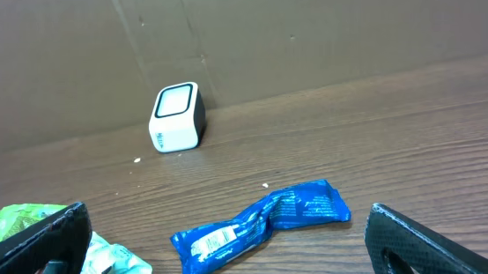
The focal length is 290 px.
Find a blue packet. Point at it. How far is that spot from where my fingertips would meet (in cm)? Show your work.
Where the fingertips would meet: at (225, 219), depth: about 9.5 cm
Blue packet: at (304, 204), depth: about 29.9 cm
Ahead = object depth - fingertip depth = 29.9 - 9.5 = 20.4 cm
Right of the fingertips: about 8.2 cm
Down from the fingertips: about 6.0 cm
Distance = sqrt(ahead^2 + right^2 + down^2) = sqrt(20.4^2 + 8.2^2 + 6.0^2) = 22.8 cm
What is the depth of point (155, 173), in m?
0.491
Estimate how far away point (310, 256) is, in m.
0.274
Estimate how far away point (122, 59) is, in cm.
65.1
